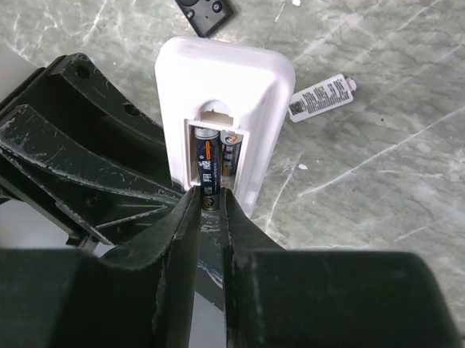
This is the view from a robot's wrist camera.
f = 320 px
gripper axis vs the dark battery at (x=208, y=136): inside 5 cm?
yep
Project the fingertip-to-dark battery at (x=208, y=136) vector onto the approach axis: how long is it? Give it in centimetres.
0.6
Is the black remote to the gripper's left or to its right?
left
